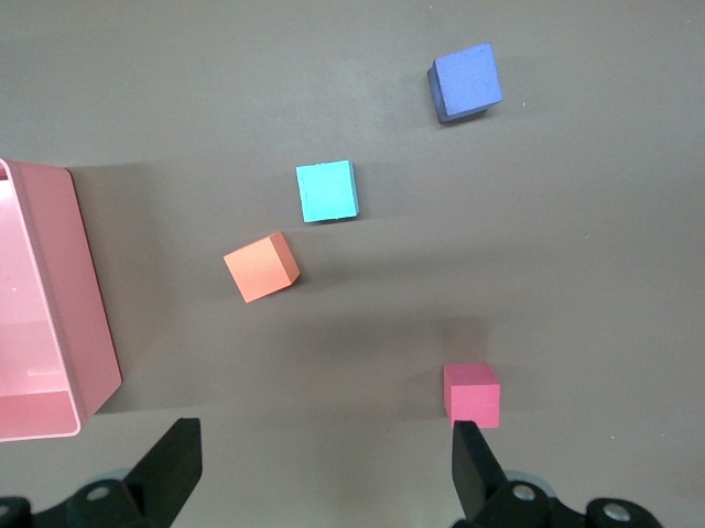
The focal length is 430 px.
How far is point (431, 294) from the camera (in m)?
0.547
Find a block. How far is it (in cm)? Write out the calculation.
Pixel: (262, 266)
Edges: (252, 244), (273, 291)
Size in pixels = √((273 − 252)² + (291 − 244)²) = 51 px
Real size ≈ 5.8 cm
Depth = focal length × real size / size in pixels = 430 × 5.8 / 51 = 48.9 cm
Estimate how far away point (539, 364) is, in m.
0.564
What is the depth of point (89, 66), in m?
0.499
